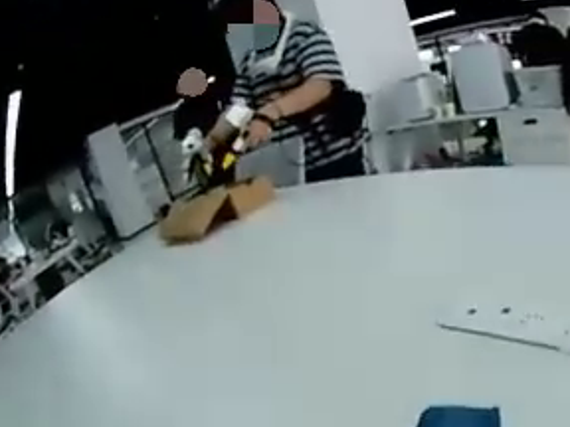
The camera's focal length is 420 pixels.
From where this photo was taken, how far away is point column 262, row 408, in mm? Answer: Somewhere near 359 mm.
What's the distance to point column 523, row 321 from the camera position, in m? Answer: It's 0.329 m away.
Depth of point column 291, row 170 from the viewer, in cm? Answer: Looks like 144.7 cm.
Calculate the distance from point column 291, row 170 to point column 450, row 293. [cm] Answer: It comes to 106.0 cm.
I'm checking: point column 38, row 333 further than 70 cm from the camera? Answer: Yes.
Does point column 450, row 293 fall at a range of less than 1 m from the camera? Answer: Yes.
